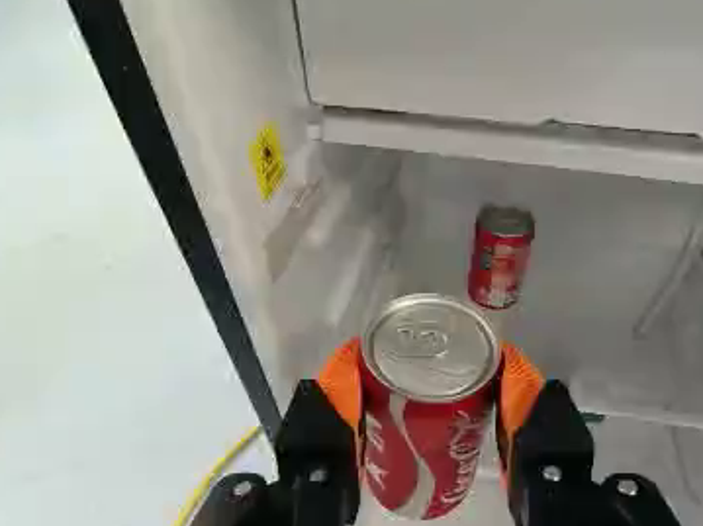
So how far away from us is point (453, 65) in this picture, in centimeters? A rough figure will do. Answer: 23 cm.
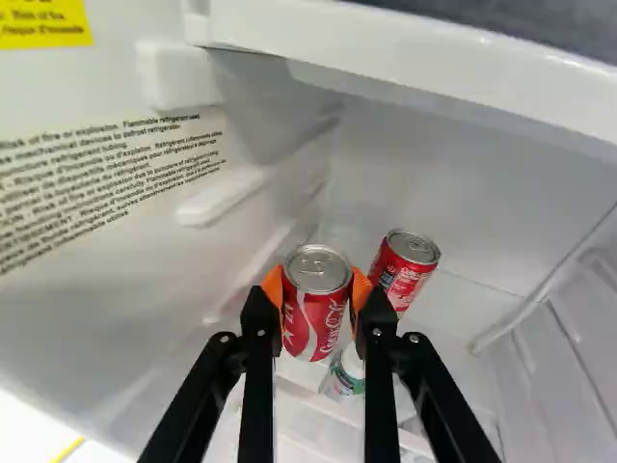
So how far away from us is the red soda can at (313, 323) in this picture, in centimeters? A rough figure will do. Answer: 18 cm.
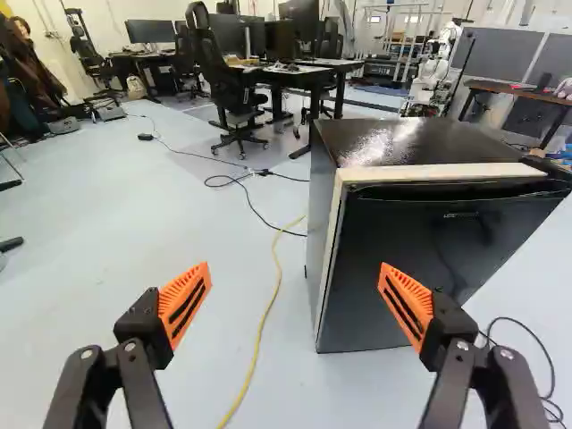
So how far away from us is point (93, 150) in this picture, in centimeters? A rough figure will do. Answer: 250 cm.
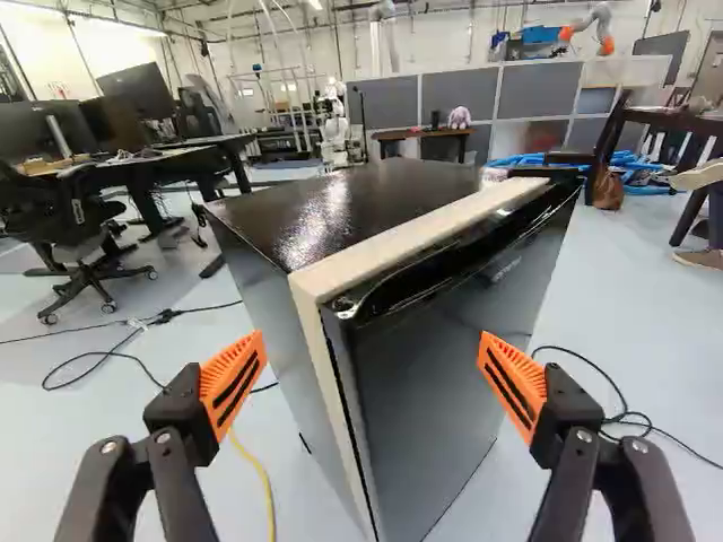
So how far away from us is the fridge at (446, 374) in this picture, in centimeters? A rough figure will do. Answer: 35 cm.
